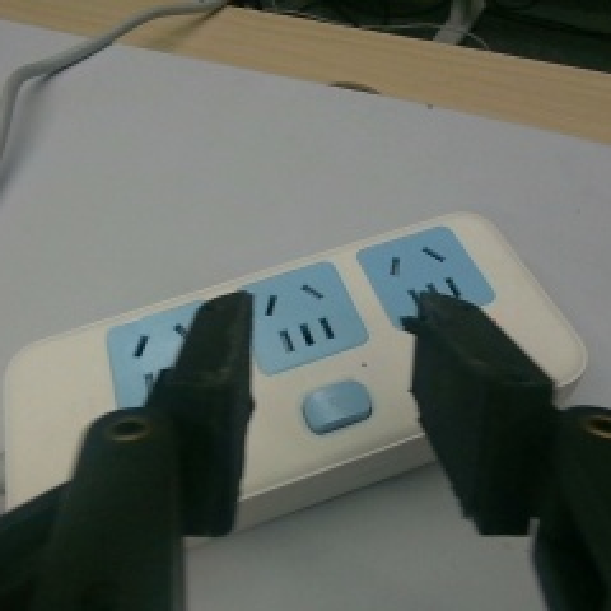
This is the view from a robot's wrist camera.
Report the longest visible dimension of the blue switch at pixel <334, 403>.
Approx. 0.02 meters.
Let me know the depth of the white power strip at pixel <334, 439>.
Approx. 0.15 meters.
